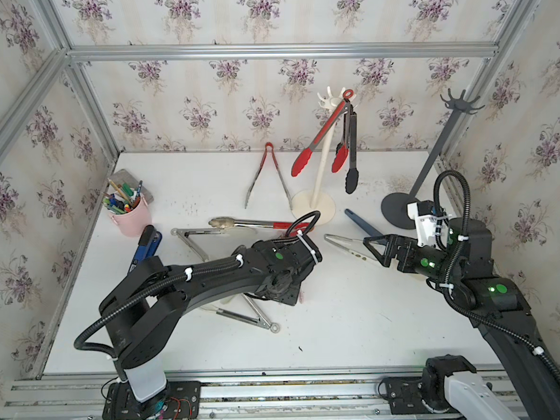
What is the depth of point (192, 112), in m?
1.156
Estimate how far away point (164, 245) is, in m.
0.996
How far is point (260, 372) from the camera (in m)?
0.801
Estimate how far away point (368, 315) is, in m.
0.869
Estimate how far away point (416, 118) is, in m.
1.193
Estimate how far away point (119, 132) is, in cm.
120.1
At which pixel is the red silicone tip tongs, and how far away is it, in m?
(303, 156), 0.839 m
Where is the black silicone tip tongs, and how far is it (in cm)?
(352, 178), 87.7 cm
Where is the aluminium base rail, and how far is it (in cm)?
(341, 409), 73.9 cm
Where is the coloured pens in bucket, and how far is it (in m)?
(123, 198), 0.976 m
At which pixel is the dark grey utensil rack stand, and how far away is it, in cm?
(395, 204), 110.0 cm
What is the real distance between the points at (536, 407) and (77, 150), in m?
1.174
